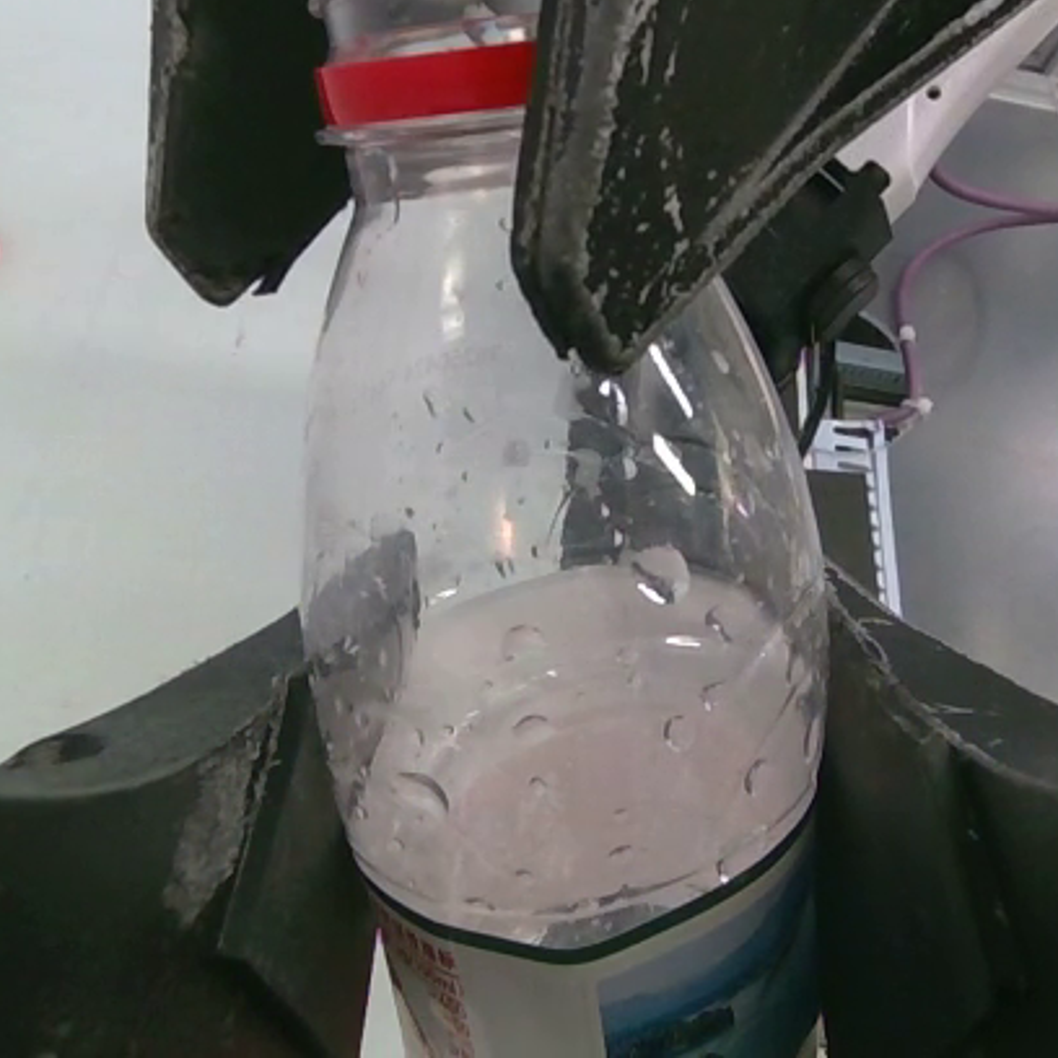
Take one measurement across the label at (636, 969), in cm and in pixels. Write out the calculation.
True size ≈ 4.3 cm
Edges: (399, 1009), (816, 940)
Size in pixels = √((816 − 399)² + (1009 − 940)²) = 423 px
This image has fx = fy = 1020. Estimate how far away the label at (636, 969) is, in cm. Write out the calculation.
Depth = focal length × true size ÷ size in pixels = 1020 × 4.3 ÷ 423 = 10.4 cm
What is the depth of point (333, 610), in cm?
9.7
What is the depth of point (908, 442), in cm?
53.3
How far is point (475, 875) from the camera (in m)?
0.092
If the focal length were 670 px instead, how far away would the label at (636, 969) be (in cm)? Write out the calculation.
Depth = focal length × true size ÷ size in pixels = 670 × 4.3 ÷ 423 = 6.8 cm
